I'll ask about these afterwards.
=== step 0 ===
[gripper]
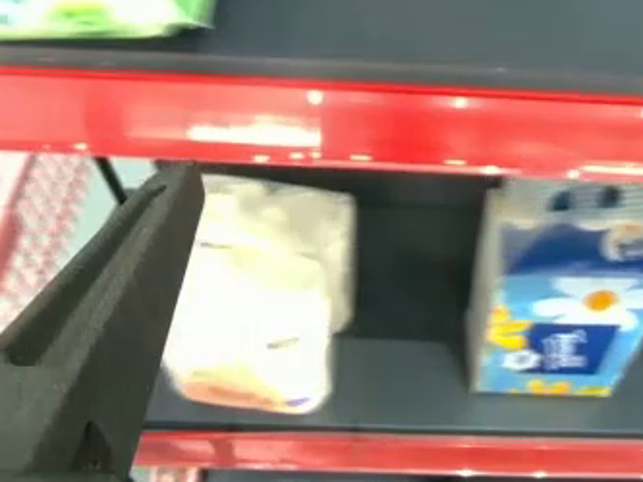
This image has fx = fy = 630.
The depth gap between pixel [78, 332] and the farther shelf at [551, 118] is 180mm.
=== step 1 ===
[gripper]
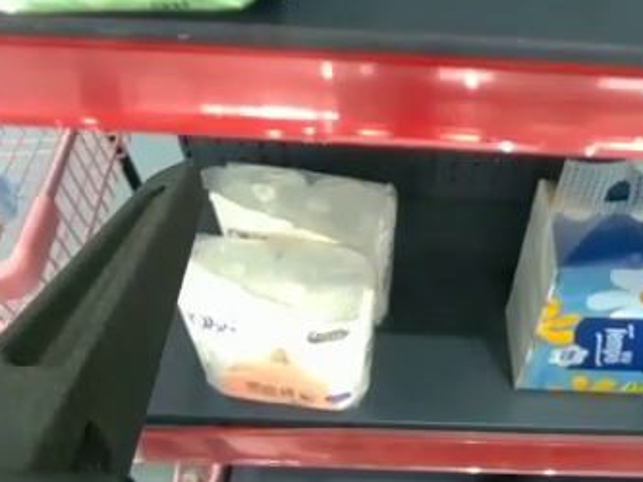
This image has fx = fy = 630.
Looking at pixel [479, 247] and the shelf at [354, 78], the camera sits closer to the shelf at [354, 78].
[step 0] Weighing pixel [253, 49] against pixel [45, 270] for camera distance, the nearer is pixel [253, 49].
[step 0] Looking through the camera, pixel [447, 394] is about 631mm away.
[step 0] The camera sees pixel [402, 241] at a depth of 742mm.
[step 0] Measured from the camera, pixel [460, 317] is 683mm away.
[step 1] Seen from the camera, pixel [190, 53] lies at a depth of 270mm.
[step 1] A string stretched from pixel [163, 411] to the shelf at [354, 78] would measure 459mm.
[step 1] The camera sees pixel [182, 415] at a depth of 626mm.
